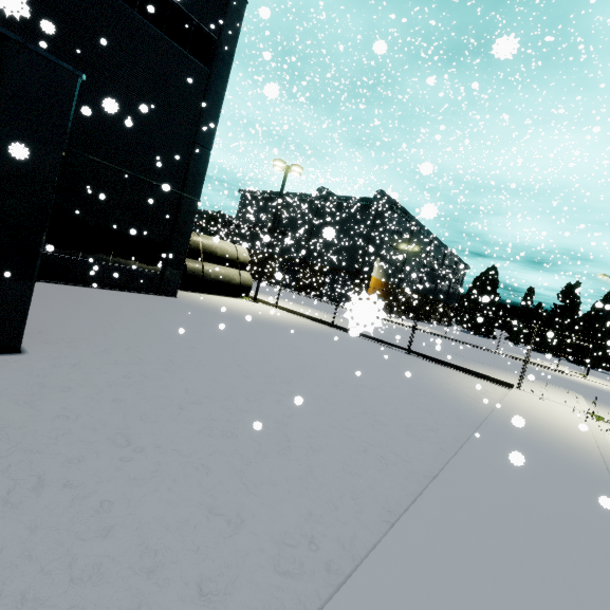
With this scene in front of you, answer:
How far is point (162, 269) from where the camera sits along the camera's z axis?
16.7 m

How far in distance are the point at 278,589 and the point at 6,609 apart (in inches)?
73.5

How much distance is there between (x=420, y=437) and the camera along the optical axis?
276 inches

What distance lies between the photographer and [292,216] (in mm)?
56281

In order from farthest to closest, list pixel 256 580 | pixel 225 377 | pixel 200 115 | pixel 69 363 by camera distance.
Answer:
1. pixel 200 115
2. pixel 225 377
3. pixel 69 363
4. pixel 256 580

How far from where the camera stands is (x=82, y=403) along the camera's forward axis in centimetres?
510

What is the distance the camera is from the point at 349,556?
347cm

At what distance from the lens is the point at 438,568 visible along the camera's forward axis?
3383mm

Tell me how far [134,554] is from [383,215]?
46886 mm

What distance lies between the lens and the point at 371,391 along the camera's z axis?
30.9ft

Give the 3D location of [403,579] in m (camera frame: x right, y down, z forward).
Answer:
(0.90, 2.49, 3.15)

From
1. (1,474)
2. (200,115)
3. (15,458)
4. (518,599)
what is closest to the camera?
(518,599)

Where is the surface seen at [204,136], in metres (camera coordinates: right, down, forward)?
(-4.87, -8.22, 16.35)

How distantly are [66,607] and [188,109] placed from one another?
58.2 feet

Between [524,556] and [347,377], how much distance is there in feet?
21.4

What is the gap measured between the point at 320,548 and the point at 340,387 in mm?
5666

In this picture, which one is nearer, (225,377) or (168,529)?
(168,529)

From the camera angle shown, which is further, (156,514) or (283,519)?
(283,519)

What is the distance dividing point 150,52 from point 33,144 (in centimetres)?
1147

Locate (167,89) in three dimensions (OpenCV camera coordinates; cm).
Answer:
(-602, -950, 1471)

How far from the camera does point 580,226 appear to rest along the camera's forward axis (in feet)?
34.3

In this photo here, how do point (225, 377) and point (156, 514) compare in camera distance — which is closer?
point (156, 514)

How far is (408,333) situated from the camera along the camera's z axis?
1275 inches
